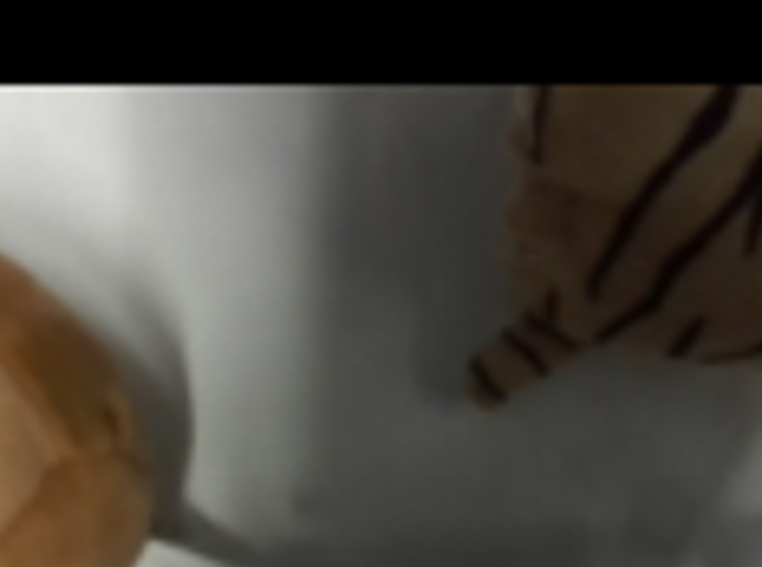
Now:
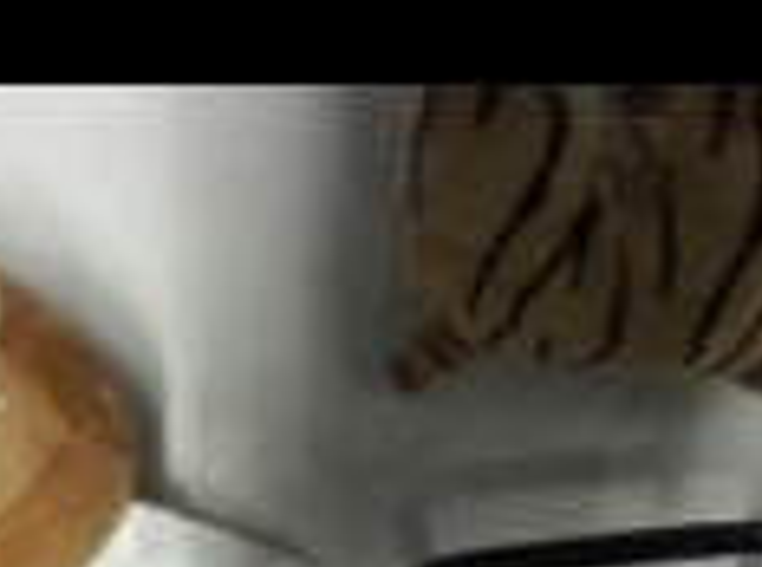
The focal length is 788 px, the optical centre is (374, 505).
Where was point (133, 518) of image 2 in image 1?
[150, 560]
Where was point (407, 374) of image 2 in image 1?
[488, 380]
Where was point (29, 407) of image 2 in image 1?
[15, 411]
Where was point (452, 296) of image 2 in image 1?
[567, 271]
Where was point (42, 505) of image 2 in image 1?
[30, 544]
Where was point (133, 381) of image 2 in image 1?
[153, 391]
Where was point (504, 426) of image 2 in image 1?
[607, 446]
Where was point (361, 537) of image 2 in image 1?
out of view
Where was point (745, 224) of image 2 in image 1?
out of view
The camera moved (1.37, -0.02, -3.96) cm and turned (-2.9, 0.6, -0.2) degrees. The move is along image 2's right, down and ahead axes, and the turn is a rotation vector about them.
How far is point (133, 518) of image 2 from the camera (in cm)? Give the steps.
In image 1: (150, 560)
Lens distortion: small
With the camera's turn undone = (150, 560) rotated by (2.9, -0.6, 0.2) degrees = (141, 519)
Disparity in x = 141 − 133 = 8 px, too small to triangulate
Depth by eye ≈ 18.6 cm
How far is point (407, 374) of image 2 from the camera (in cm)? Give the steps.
In image 1: (488, 380)
Lens distortion: small
With the camera's turn undone = (488, 380) rotated by (2.9, -0.6, 0.2) degrees = (481, 339)
Disparity in x = 481 − 407 = 74 px
Pixels from centre = 481 − 374 = 107 px
Depth = (focal length × move right − pixels from centre × move ahead) ÷ disparity = (788 × 1.37 − 107 × (-3.96)) ÷ 74 = (1079.56 − (-423.72)) ÷ 74 = 1503.28 ÷ 74 = 20.3 cm
